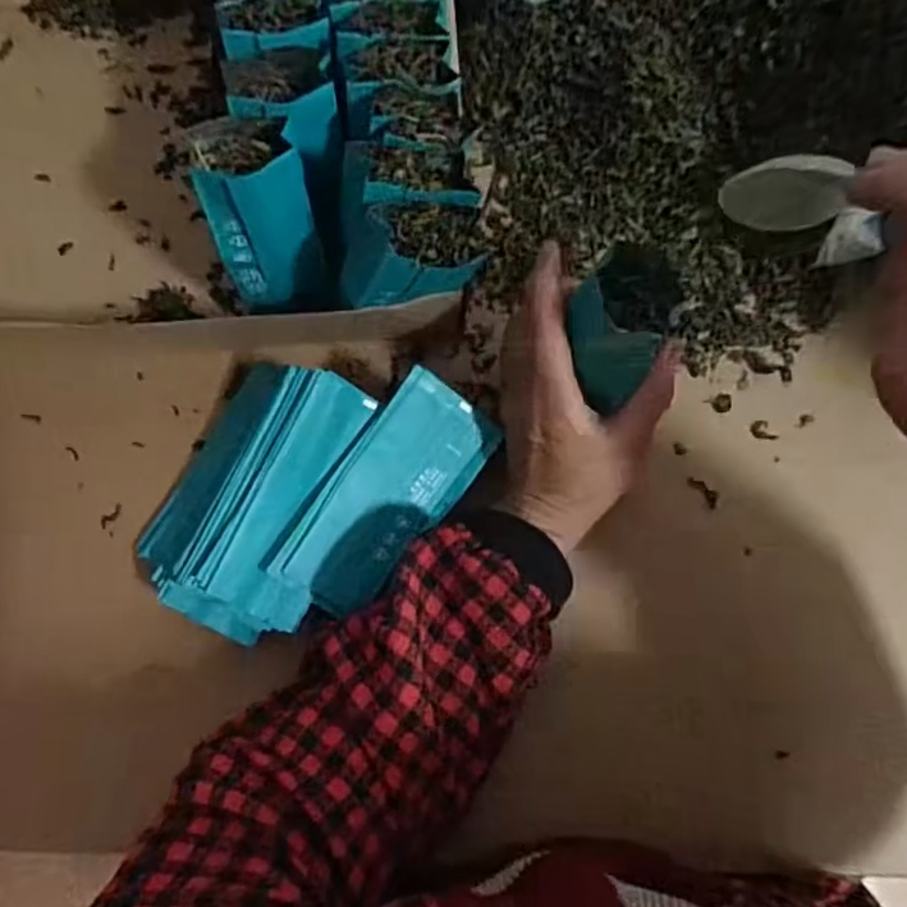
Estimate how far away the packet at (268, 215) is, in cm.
38.5
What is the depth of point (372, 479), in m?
0.402
